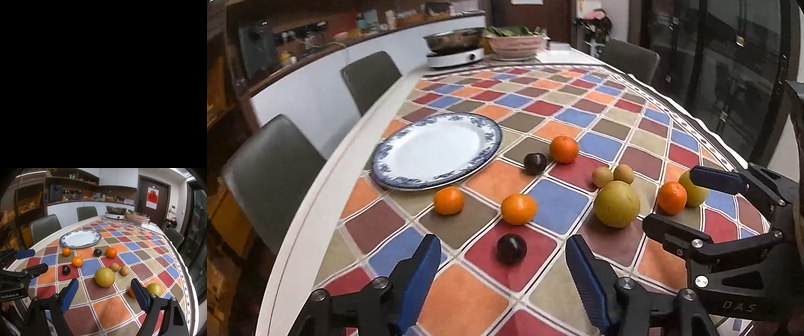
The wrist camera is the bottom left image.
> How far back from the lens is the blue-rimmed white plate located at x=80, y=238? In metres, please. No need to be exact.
0.40 metres.
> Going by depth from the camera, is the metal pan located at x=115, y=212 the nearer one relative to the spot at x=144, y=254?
Nope.
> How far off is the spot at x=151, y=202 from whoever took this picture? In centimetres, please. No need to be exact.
162 centimetres.
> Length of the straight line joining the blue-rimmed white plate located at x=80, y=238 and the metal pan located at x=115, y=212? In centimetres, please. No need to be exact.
63 centimetres.
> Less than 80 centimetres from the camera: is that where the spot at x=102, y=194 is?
Nope.
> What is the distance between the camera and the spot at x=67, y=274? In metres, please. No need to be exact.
0.21 metres.
